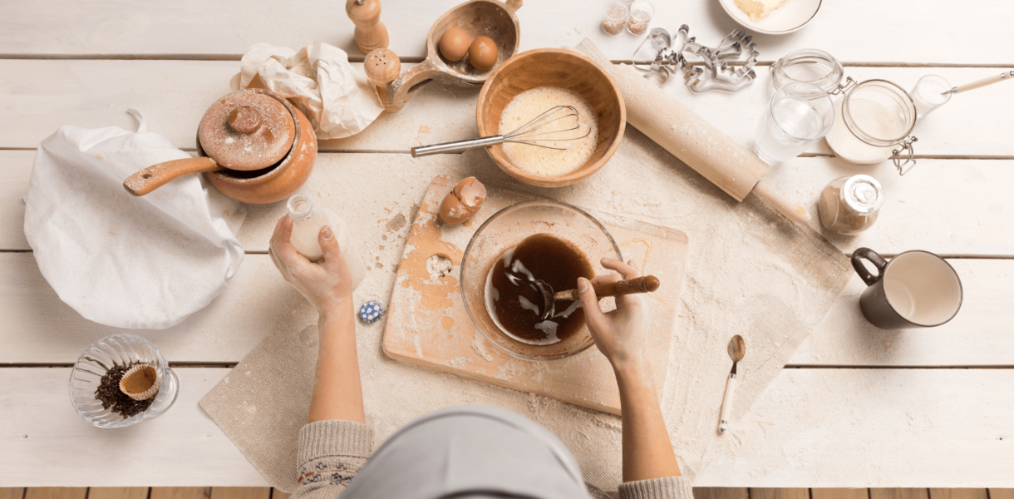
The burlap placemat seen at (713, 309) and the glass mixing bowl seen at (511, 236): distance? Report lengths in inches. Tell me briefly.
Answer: Estimated: 12.3 inches.
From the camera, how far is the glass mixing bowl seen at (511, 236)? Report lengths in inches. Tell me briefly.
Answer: Around 33.8 inches.
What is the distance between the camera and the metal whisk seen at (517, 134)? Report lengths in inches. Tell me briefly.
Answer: Somewhere near 34.5 inches.
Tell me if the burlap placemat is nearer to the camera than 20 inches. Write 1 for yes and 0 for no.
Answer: 0
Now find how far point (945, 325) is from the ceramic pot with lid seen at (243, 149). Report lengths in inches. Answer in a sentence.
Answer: It comes to 39.7 inches.
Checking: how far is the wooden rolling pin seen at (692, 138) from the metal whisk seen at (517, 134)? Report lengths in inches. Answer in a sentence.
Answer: The distance is about 10.0 inches.
